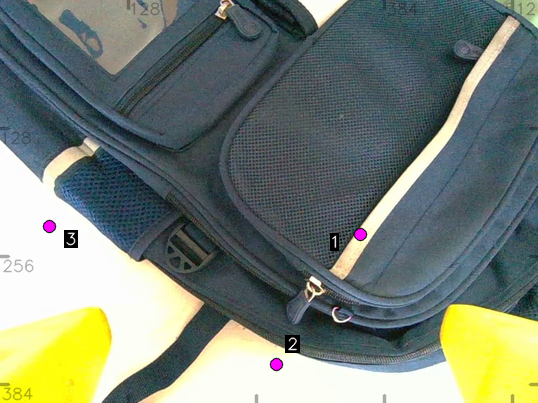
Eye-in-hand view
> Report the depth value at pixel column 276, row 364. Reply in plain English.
That's 24.9 centimetres.
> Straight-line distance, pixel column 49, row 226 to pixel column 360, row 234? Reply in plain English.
Roughly 21.8 centimetres.
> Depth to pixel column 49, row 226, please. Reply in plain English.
23.8 centimetres or so.
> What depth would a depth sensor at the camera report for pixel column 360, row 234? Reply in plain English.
About 18.8 centimetres from the camera.
